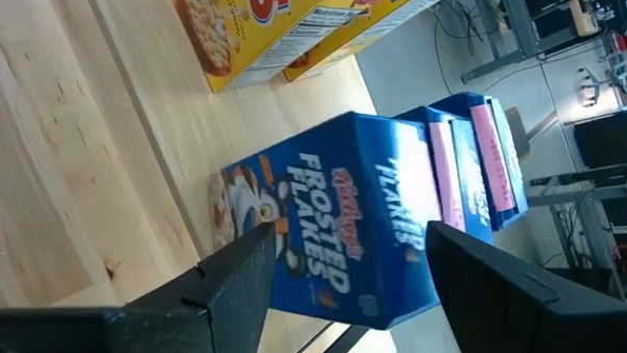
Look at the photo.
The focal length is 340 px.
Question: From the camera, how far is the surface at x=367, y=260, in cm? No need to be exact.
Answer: ~11 cm

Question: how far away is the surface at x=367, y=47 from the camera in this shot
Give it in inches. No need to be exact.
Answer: ~80 in

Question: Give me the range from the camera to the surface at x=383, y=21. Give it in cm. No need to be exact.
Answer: ~20 cm

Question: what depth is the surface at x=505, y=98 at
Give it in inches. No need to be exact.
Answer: ~118 in

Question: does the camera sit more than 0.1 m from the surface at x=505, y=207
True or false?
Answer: true

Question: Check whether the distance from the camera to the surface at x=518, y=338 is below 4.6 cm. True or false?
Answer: false

